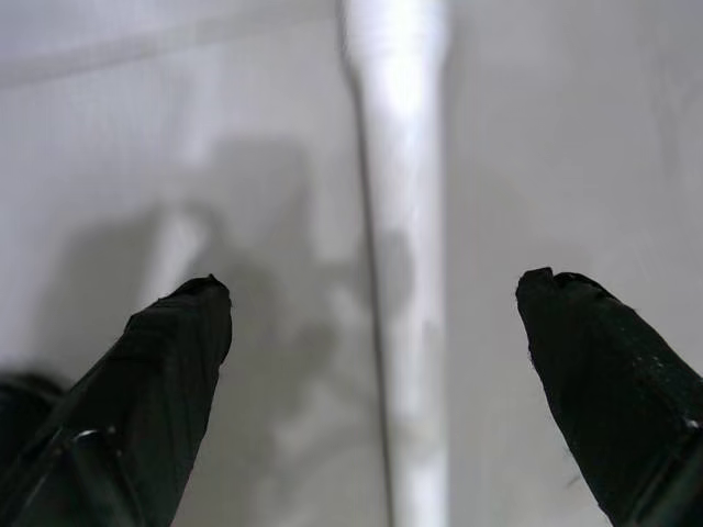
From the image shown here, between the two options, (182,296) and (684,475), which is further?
(182,296)

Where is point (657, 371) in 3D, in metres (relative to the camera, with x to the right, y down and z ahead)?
(0.044, 0.016, 0.064)

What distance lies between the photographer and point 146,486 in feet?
0.21

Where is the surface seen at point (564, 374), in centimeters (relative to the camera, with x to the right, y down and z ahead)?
(4.0, 2.2, 8.3)

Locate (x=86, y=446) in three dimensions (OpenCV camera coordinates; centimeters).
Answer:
(-3.3, 2.4, 5.7)

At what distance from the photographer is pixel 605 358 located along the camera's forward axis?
7.1 centimetres

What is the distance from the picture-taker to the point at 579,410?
3.08 inches

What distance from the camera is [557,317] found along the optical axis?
0.278 feet

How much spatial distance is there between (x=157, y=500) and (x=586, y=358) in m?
0.07

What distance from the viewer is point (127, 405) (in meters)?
0.06

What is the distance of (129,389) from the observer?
62 mm

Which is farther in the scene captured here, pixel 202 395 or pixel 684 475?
pixel 202 395

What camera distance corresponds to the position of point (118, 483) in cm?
6.0

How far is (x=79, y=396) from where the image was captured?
0.06 m

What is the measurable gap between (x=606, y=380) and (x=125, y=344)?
0.08 metres

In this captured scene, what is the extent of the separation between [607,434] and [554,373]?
1.7cm

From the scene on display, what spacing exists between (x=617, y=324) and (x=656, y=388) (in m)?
0.01

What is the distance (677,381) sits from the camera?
0.06 m

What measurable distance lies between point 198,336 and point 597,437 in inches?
2.78
